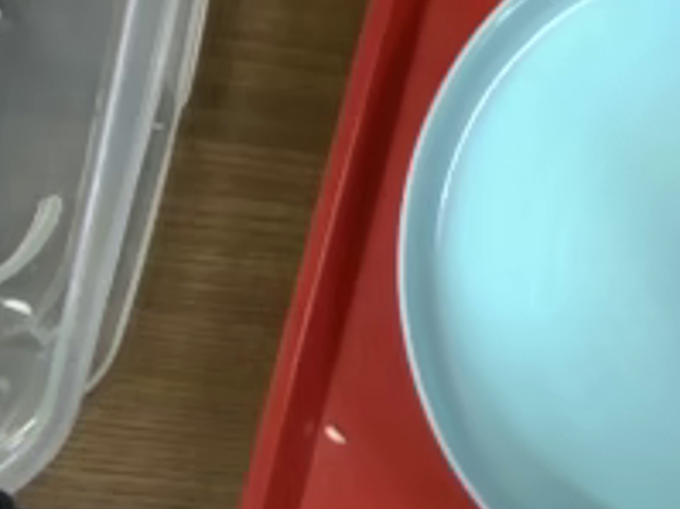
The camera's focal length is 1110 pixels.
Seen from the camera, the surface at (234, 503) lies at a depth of 287 millimetres.
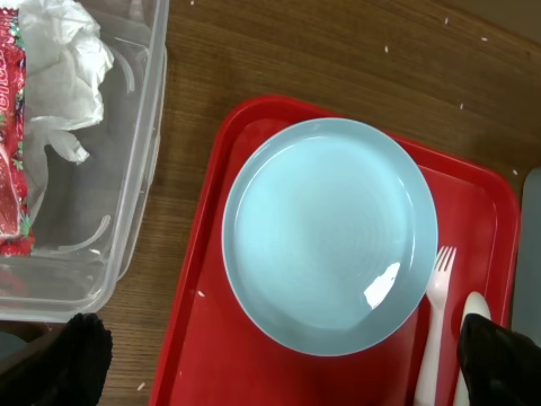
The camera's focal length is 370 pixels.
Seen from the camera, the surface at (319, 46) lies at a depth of 314 millimetres.
